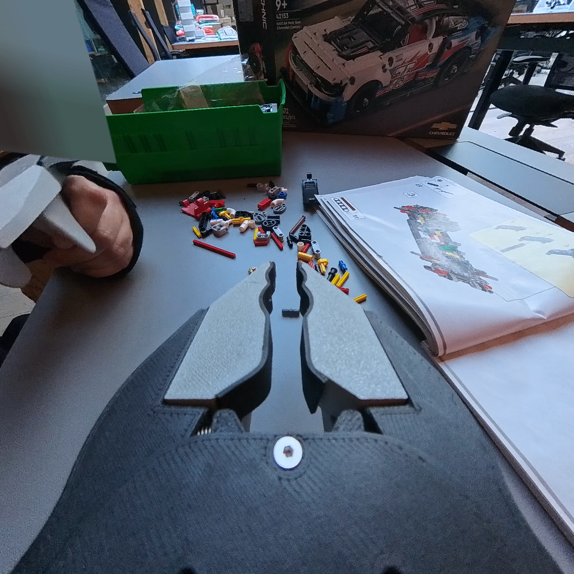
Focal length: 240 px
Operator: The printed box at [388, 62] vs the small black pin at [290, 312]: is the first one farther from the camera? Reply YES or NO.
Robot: YES
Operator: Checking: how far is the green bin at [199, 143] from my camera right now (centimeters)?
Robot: 36.5cm
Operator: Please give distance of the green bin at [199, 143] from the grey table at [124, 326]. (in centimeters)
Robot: 29.3cm
